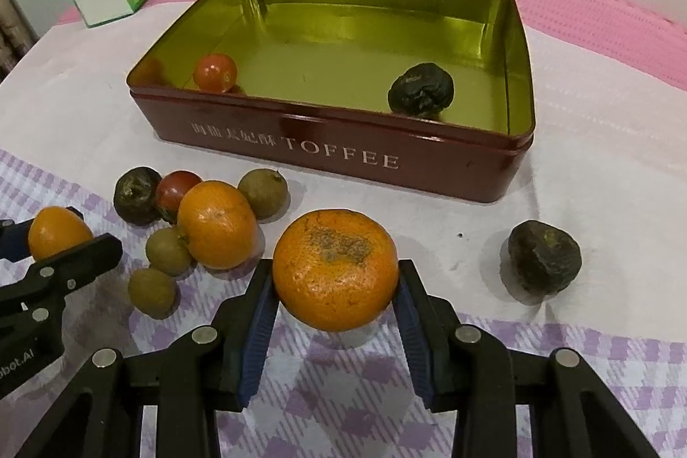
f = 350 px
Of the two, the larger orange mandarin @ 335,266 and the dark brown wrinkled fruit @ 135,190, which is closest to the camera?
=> Pretty sure it's the larger orange mandarin.
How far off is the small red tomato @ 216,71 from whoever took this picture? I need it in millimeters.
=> That's 215 millimeters.
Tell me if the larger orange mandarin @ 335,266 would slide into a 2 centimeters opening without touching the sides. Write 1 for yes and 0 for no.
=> 0
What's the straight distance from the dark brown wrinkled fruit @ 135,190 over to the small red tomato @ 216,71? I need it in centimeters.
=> Best guess: 9.6 centimeters.
